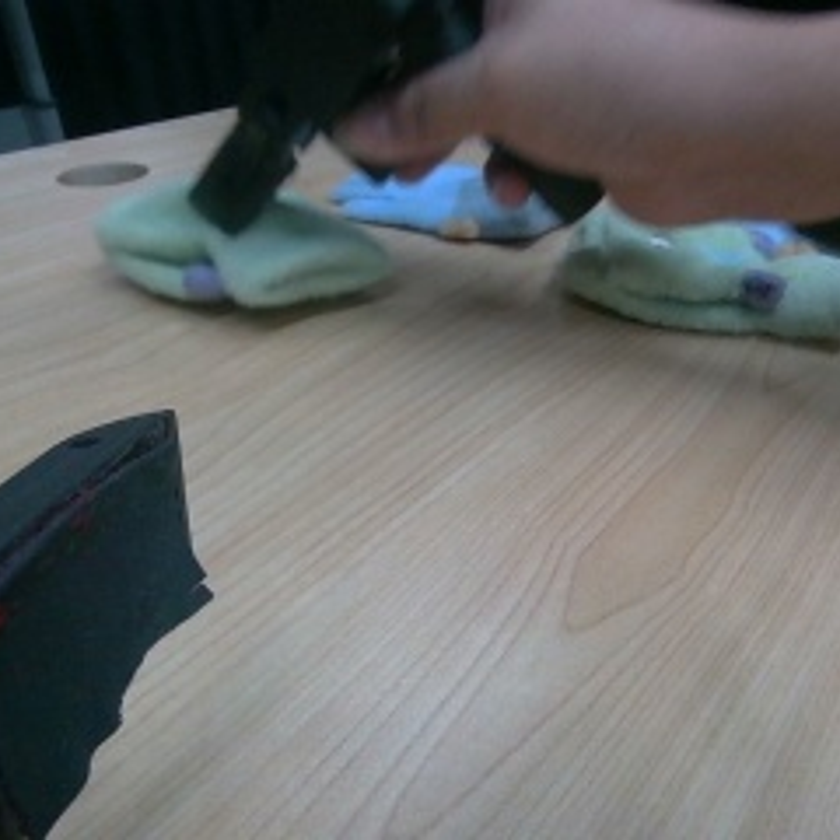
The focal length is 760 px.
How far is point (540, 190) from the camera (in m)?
0.252
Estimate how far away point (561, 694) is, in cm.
15.4
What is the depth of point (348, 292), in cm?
31.0
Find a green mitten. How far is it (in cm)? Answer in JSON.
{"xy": [299, 257], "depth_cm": 27.8}
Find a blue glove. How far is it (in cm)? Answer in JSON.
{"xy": [442, 204], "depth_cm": 37.4}
